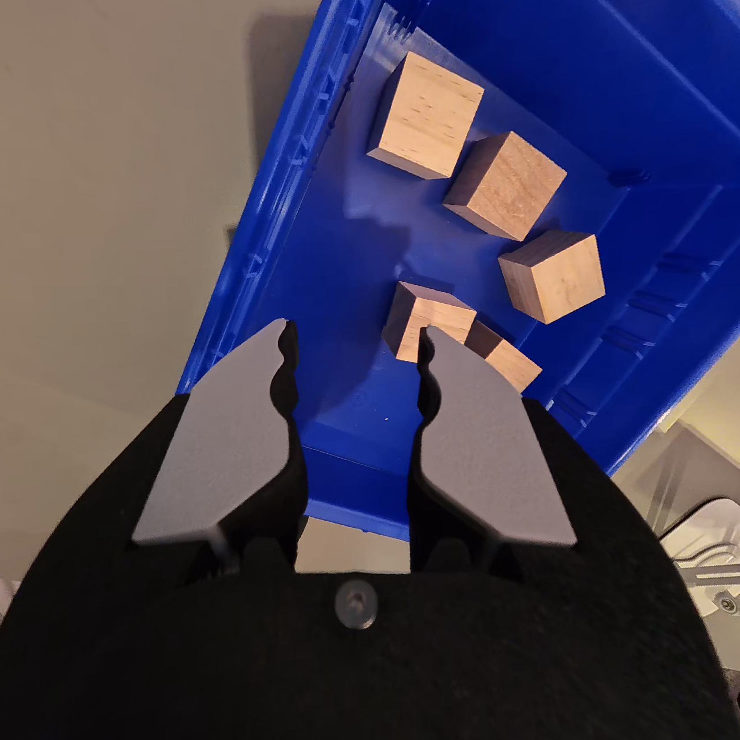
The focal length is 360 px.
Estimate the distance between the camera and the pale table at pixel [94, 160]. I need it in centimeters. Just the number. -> 17.8
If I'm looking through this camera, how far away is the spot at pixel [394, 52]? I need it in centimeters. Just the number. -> 17.8
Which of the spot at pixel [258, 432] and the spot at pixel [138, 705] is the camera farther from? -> spot at pixel [258, 432]
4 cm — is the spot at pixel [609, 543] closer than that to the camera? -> no
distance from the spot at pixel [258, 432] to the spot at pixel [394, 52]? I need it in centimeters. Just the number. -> 20.6
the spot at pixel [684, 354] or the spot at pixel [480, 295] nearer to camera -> spot at pixel [684, 354]
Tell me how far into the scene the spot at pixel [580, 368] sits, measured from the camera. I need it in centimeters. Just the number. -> 22.3
